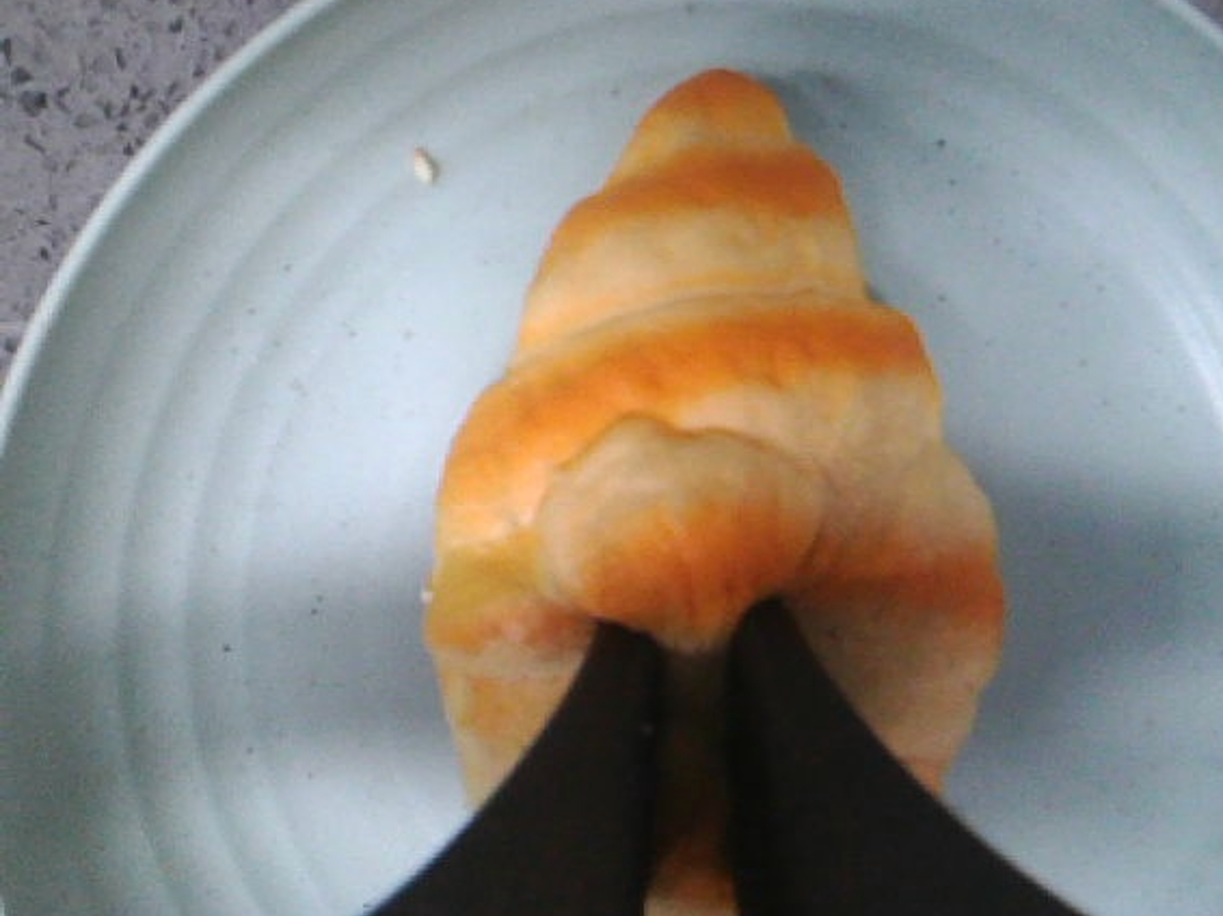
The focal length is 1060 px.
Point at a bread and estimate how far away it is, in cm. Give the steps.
Position in the image: (703, 439)
Endpoints: (433, 653), (937, 387)
Size in the image = √((937 − 433)² + (653 − 387)²) = 570 px
True size ≈ 6.7 cm
Distance = focal length × true size ÷ size in the image = 1060 × 6.7 ÷ 570 = 12.5 cm
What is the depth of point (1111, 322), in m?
0.170
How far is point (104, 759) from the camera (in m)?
0.139
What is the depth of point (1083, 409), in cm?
17.1
